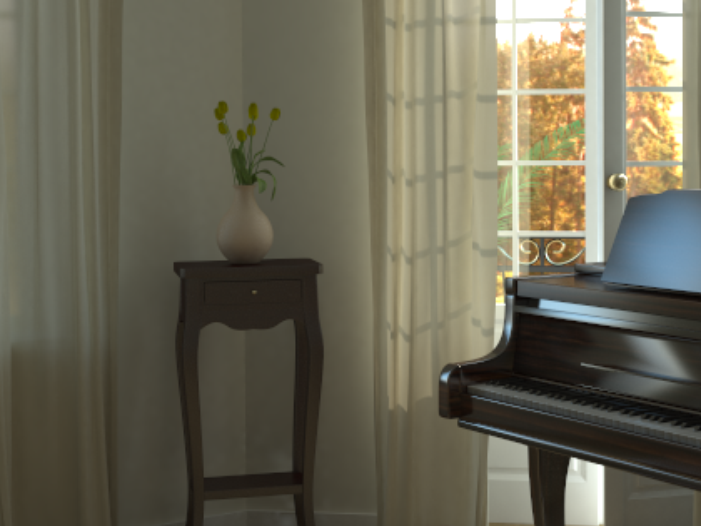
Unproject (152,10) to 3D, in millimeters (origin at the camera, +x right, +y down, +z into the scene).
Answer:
(-752, -965, 5710)

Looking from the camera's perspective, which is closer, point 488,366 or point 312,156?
point 488,366

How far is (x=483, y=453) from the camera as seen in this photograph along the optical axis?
5.60m

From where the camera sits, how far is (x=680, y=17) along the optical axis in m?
5.63

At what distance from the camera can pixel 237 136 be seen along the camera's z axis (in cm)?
562

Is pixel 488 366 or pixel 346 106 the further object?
pixel 346 106

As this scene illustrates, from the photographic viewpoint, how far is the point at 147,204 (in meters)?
5.76

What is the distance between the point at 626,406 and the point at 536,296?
550 mm

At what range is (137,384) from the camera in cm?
579

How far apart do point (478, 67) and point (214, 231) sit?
1.24m

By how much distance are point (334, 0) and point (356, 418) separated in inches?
65.0

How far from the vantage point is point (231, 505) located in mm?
6035

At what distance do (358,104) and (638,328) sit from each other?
2118 millimetres

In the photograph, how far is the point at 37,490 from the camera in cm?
549

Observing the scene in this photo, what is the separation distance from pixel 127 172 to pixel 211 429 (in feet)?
3.52

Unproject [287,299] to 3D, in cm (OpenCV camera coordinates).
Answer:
(-23, 13, 552)

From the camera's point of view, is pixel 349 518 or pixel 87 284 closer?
pixel 87 284

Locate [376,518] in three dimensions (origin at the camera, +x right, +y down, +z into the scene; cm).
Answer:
(11, 100, 592)

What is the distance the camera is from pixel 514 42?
235 inches

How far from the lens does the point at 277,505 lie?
6038 millimetres

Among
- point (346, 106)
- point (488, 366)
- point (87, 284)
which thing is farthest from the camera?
point (346, 106)

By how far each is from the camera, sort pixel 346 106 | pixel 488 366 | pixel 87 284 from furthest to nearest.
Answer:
pixel 346 106, pixel 87 284, pixel 488 366

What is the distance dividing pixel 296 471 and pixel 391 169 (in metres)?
1.23
